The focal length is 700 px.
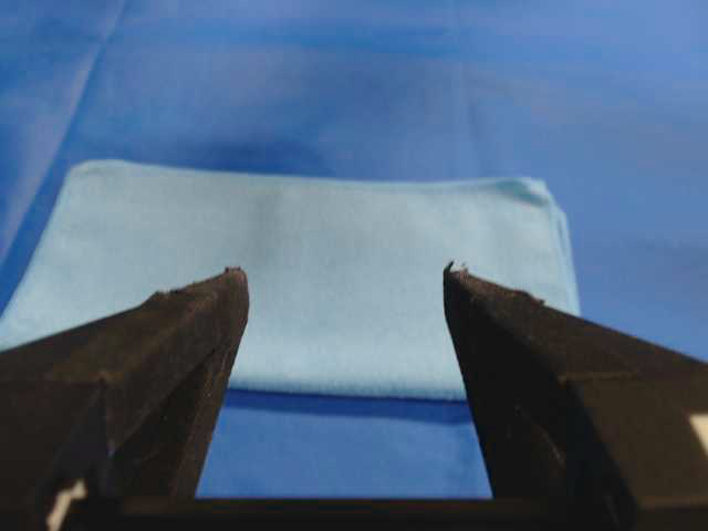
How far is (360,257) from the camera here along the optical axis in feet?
1.283

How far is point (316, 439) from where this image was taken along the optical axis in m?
0.331

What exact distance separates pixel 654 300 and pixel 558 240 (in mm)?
61

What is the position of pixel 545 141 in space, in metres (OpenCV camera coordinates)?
(0.140, -0.082, 0.480)

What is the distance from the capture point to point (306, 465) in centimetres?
32.3

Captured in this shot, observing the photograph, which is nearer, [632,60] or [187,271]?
[187,271]

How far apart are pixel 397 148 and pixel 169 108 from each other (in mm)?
163

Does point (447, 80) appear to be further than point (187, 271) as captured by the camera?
Yes

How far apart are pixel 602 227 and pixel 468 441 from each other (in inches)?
6.76

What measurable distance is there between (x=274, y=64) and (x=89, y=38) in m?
0.152

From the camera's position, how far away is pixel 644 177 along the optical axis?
45.7cm

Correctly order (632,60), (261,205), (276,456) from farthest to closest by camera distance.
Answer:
(632,60) > (261,205) > (276,456)

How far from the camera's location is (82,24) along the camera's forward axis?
1.850ft

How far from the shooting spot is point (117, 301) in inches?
14.95

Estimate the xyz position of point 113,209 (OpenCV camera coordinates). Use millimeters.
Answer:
(-138, -31, 424)

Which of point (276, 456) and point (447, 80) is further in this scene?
point (447, 80)

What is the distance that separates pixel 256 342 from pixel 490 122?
0.808 ft

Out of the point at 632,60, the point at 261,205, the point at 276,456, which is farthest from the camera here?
the point at 632,60

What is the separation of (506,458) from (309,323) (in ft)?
0.784

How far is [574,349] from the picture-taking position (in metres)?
0.095

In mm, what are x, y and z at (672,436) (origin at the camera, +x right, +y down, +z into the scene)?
(35, 18, 73)

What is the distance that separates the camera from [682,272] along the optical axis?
403 mm

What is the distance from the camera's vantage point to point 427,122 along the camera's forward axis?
490 millimetres
